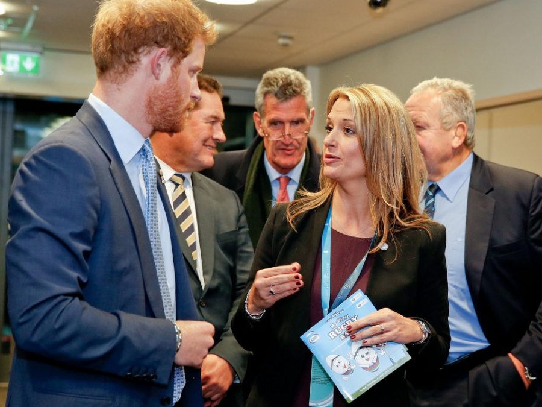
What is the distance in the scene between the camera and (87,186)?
145 centimetres

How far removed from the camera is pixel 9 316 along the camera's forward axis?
1.48 m

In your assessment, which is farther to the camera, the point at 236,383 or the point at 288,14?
the point at 288,14

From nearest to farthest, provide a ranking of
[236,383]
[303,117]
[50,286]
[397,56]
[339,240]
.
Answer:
[50,286] < [339,240] < [236,383] < [303,117] < [397,56]

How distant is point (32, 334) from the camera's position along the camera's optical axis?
4.54ft

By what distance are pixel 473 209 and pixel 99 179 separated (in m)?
1.60

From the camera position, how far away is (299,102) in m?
3.28

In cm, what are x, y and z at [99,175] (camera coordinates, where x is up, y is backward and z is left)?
(6, -149, 36)

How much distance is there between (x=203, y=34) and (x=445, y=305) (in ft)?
3.36

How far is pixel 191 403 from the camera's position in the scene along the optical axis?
175 centimetres

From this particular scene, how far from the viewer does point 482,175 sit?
2.72 m

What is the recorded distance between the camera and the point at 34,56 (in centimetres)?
795

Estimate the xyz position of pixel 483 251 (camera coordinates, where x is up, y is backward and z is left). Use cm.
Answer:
(-17, -255, -78)

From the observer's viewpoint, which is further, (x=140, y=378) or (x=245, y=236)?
(x=245, y=236)

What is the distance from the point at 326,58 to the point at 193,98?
7.16 meters

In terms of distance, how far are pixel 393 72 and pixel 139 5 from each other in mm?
6199

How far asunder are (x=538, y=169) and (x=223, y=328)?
7.27m

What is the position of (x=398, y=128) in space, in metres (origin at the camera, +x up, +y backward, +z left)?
(0.23, -2.10, -0.38)

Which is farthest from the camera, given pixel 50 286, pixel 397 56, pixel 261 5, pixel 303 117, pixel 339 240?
pixel 397 56

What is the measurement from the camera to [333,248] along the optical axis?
206 cm

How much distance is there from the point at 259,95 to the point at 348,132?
1.29 meters

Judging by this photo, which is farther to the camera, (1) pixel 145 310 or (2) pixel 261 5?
(2) pixel 261 5

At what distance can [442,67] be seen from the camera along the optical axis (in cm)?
670
